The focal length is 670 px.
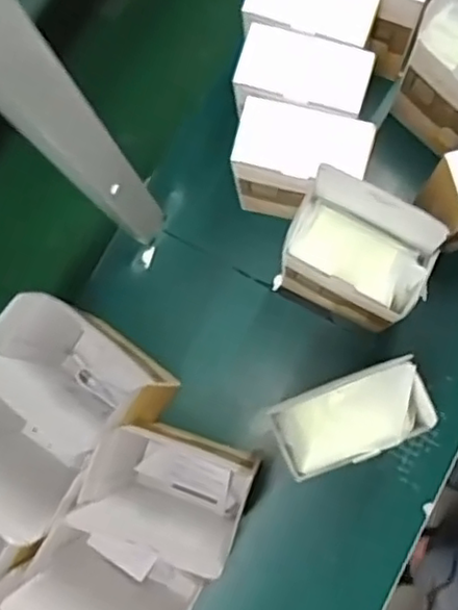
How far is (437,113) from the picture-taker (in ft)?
2.217

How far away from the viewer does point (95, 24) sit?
0.743 metres

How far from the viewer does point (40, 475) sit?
0.620m

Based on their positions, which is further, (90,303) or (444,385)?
(90,303)

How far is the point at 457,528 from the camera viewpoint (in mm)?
1285

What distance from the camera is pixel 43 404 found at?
0.582 meters

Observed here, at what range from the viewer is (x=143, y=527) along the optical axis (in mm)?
558

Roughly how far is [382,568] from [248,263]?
0.351m

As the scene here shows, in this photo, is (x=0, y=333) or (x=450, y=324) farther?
(x=450, y=324)

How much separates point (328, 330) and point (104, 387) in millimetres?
244

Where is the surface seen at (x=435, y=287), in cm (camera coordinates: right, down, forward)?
(22.8, -2.1, 71.5)

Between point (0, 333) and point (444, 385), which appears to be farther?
point (444, 385)

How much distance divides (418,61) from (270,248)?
0.249 meters

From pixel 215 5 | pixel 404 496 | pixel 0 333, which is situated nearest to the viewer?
pixel 0 333

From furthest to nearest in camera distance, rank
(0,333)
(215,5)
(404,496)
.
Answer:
(215,5)
(404,496)
(0,333)

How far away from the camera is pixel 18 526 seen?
0.521m

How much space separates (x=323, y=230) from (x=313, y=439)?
178mm

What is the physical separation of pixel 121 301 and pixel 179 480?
0.208 metres

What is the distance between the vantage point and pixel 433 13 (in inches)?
22.63

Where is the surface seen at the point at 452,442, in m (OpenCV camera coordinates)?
(0.238, 0.143, 0.697)

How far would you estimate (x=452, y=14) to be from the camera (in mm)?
587

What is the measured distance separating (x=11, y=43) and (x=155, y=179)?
35.5cm

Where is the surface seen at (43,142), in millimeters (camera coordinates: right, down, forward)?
(-136, -124, 512)
